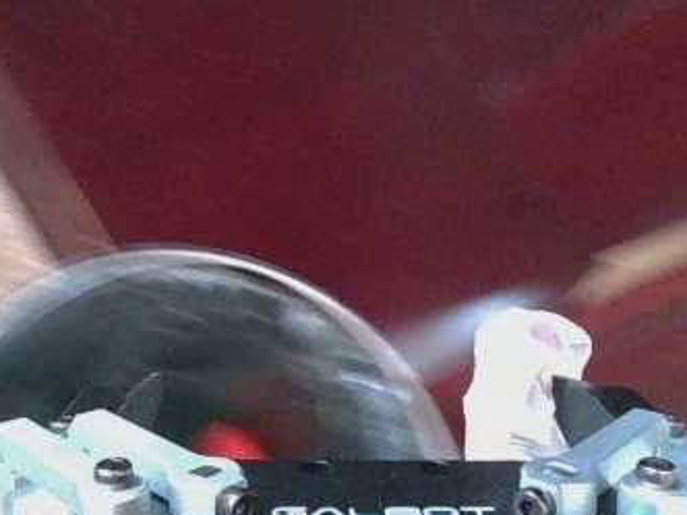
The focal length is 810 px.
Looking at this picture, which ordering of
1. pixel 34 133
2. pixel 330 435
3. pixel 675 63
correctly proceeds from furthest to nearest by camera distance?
1. pixel 675 63
2. pixel 34 133
3. pixel 330 435

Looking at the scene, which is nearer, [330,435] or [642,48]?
[330,435]

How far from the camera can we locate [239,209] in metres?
0.55

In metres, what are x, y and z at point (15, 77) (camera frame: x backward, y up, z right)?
(-0.484, 0.111, -0.201)

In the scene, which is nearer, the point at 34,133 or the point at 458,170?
the point at 34,133

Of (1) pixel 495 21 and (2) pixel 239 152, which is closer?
(2) pixel 239 152

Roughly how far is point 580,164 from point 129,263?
513 mm

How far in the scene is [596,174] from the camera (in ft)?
2.32

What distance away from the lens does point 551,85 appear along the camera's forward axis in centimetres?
69.9

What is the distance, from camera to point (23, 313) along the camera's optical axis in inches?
10.51

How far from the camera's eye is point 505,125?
0.74 metres

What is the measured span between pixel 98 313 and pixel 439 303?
36.2 centimetres

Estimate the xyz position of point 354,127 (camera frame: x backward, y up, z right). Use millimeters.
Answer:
(-637, 103, 9)

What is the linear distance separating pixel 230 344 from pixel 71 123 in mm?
223

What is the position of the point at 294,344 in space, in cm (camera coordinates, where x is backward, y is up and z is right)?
(-34.5, -3.6, -2.1)

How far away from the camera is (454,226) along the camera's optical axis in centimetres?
66.4

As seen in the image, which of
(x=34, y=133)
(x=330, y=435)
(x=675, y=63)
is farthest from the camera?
(x=675, y=63)

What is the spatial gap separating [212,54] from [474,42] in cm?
26.3

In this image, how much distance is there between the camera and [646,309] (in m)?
0.35

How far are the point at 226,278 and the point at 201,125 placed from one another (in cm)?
26.7

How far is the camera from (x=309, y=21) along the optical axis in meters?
0.65

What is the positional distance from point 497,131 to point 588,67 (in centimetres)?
9.9

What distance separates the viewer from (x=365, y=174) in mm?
627
